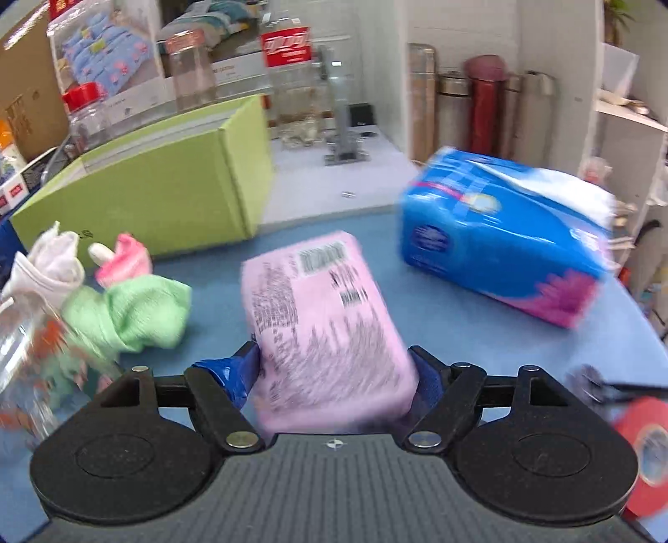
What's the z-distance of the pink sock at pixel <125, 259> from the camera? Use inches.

About 6.6 in.

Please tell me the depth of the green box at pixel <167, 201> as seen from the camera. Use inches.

Looks like 7.9 in.

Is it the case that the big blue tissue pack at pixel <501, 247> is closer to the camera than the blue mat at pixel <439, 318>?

yep

